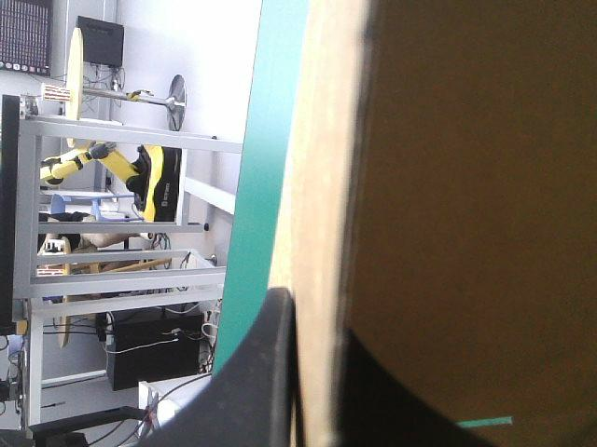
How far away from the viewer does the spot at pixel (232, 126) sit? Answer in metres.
2.035
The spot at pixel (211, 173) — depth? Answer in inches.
85.0
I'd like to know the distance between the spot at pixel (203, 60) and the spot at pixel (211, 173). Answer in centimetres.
60.3
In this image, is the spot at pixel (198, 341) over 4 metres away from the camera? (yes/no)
No
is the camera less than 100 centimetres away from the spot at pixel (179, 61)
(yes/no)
No
